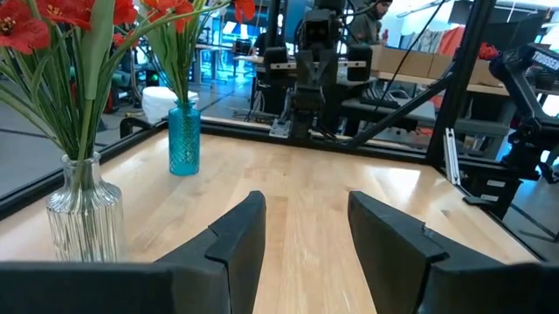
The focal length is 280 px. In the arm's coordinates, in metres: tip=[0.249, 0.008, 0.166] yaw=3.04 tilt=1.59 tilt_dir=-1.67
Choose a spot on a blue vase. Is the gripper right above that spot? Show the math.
Blue vase: pixel (183, 114)
Where the gripper would land: below the image
Offset right in the image ≈ -0.177 m
Offset up in the image ≈ 0.385 m
Image right, in the arm's axes = (cos(yaw), sin(yaw)) = (cos(3.04), sin(3.04)) = (-0.995, 0.101)
Image up, in the arm's axes = (-sin(yaw), cos(yaw)) = (-0.101, -0.995)
Move = offset right × image right + offset up × image up = -0.177 × (-0.995, 0.101) + 0.385 × (-0.101, -0.995) = (0.137, -0.401) m
Target = tip + move = (0.249, 0.008) + (0.137, -0.401) = (0.386, -0.393) m
Length of the move = √(0.137² + (-0.401)²) = 0.424 m
Lined up (within 0.02 m)? 0.424 ≥ 0.02, so no
